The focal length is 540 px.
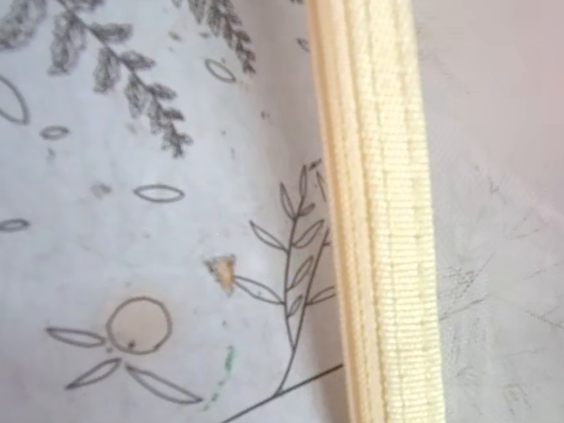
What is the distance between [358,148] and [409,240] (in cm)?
1.8

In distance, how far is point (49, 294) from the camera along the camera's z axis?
81 millimetres

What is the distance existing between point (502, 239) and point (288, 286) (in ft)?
0.162

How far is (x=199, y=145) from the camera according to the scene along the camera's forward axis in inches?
3.70

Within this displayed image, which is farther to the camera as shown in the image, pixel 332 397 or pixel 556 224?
pixel 556 224

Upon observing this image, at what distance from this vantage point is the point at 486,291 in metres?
0.107

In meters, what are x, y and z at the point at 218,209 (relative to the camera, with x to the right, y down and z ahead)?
(-0.009, 0.000, 0.093)

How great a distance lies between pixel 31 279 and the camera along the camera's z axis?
0.264 feet

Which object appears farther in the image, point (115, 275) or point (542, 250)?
point (542, 250)

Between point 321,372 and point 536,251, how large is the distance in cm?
5.9

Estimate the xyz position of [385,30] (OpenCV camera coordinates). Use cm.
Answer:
(1.9, -2.9, 9.9)

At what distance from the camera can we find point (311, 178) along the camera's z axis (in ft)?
0.331

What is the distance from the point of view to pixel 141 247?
8.7 centimetres

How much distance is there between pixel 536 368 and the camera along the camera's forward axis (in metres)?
0.110

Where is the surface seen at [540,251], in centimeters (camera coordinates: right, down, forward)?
(6.0, 0.9, 11.6)

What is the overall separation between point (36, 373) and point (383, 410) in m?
0.052

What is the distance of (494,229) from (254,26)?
60 millimetres

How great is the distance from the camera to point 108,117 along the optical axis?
89 millimetres

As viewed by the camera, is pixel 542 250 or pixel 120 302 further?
pixel 542 250

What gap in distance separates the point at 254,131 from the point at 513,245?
0.060 m

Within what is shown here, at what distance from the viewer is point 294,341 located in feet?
0.305
